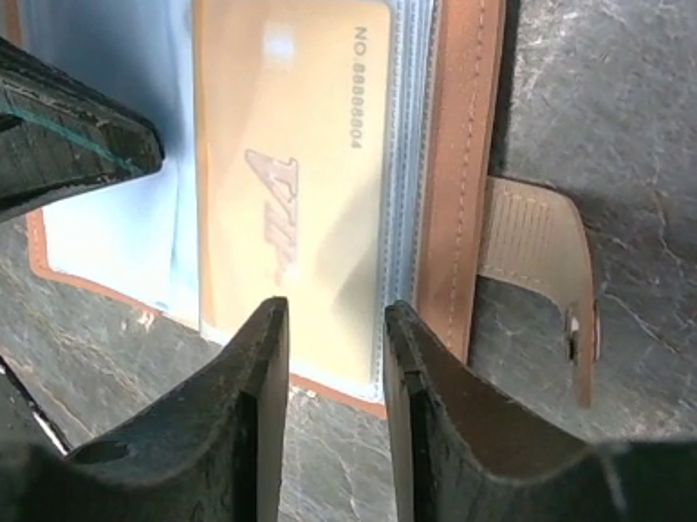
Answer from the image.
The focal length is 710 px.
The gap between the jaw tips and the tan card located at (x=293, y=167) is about 4 cm.
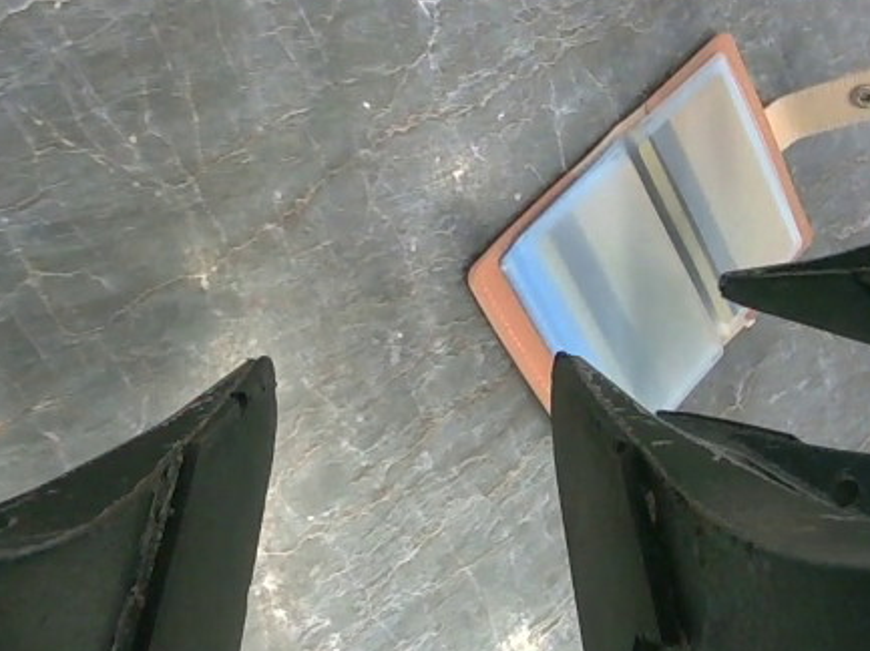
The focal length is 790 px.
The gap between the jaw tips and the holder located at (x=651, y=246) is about 17 cm.
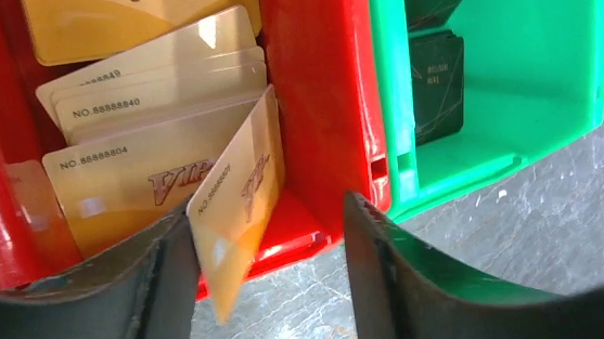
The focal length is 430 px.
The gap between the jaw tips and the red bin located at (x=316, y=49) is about 6 cm.
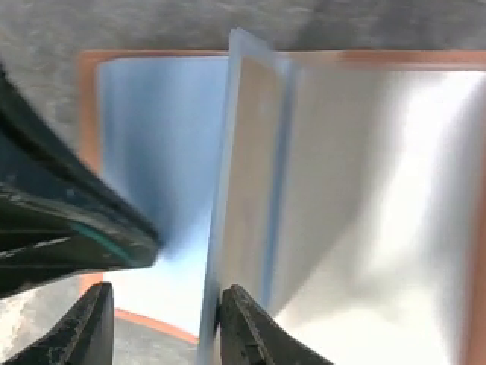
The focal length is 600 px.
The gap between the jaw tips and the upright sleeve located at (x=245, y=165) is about 4 cm.
